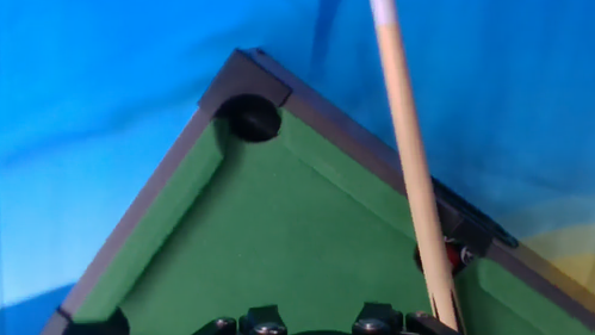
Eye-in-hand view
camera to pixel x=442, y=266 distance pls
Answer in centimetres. 30 cm
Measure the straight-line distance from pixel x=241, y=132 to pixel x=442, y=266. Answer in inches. 6 in
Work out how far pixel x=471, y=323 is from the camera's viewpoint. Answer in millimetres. 344 mm
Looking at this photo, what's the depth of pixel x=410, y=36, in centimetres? 36 cm
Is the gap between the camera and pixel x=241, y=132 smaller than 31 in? Yes
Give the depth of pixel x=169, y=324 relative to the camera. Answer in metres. 0.36 m
